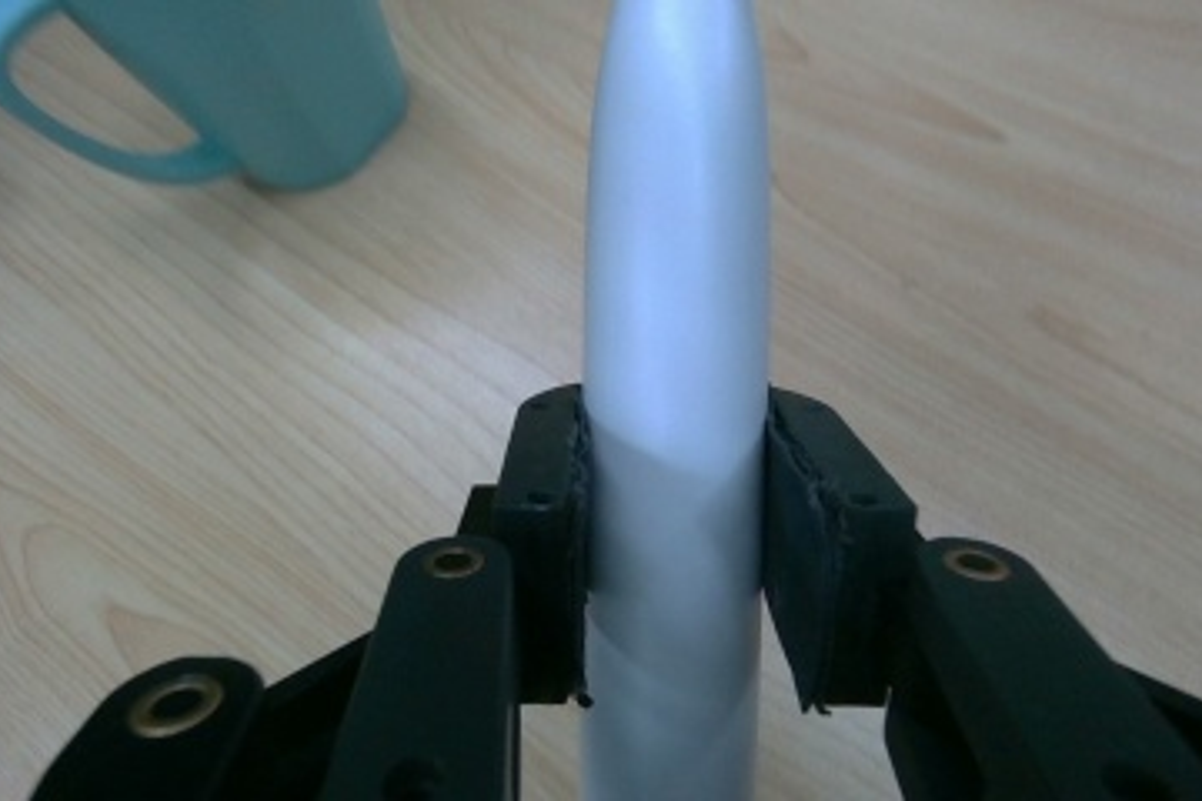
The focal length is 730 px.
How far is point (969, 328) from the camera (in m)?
0.211
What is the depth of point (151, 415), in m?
0.237
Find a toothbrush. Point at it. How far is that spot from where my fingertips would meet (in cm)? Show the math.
Where the fingertips would meet: at (663, 442), depth: about 11.2 cm
Toothbrush: at (676, 272), depth: about 8.6 cm
Forward = object depth - fingertip depth = 8.6 - 11.2 = -2.6 cm
Right of the fingertips: about -0.1 cm
Down from the fingertips: about -2.2 cm
Straight-line distance = sqrt(forward^2 + right^2 + down^2) = sqrt((-2.6)^2 + (-0.1)^2 + (-2.2)^2) = 3.4 cm
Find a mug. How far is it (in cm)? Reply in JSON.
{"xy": [258, 81], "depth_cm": 21.9}
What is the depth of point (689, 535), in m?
0.088
